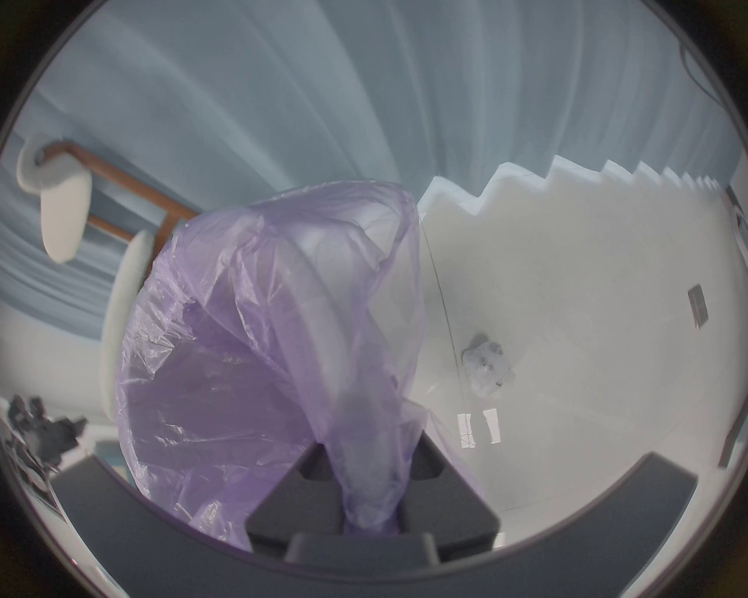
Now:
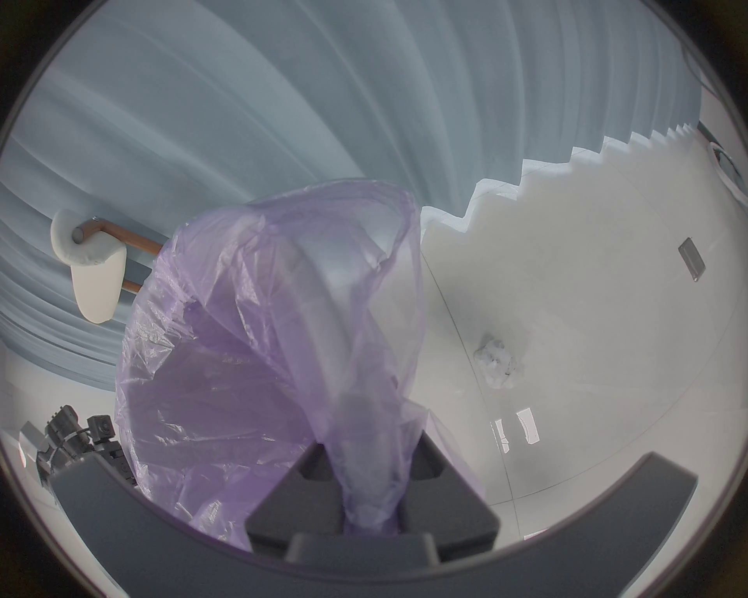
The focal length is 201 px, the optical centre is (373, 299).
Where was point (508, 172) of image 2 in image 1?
[536, 161]
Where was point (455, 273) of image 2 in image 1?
[457, 258]
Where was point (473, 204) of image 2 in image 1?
[490, 186]
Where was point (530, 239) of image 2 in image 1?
[546, 238]
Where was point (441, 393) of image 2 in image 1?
[419, 390]
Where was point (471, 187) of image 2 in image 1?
[494, 167]
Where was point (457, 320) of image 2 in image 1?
[450, 311]
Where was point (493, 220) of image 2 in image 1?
[510, 210]
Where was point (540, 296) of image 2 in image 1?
[546, 303]
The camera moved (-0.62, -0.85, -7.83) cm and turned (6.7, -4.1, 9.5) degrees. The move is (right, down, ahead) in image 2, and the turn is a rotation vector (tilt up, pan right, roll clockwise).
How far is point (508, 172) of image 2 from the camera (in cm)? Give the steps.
In image 1: (536, 161)
Lens distortion: too large to triangulate
Depth ~ 45.0 cm
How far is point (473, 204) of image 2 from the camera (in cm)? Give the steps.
In image 1: (490, 186)
Lens distortion: too large to triangulate
Depth ~ 55.5 cm
